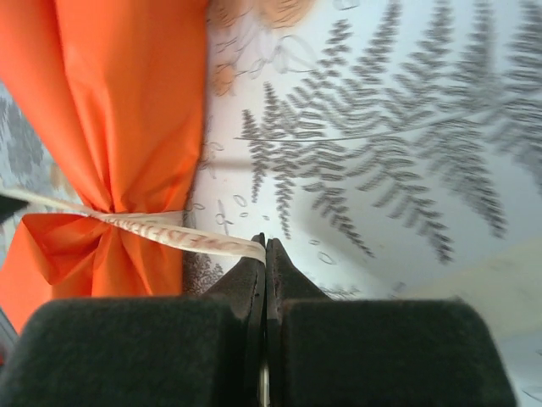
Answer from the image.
1. Which is nearest the camera out of the spot at (258, 248) and the taut ribbon at (170, 227)?
The nearer one is the spot at (258, 248).
2. Find the distance between the taut ribbon at (170, 227) and the spot at (350, 18).
It's about 12.5 centimeters.
3. Roughly how much farther back than the spot at (251, 287) is the spot at (350, 18)?
It's 4.7 centimeters farther away.
4. Hey, which is nearer the camera, the spot at (193, 215) or the spot at (392, 139)?
The spot at (392, 139) is nearer the lens.
5. How far off is the spot at (175, 41) from whoever took this picture?
Around 16.6 centimeters.
6. distance camera the spot at (423, 75)
Looks like 12.1 centimeters.
7. Estimate the real-world distance between the spot at (258, 248) and the spot at (392, 139).
It comes to 6.7 centimeters.
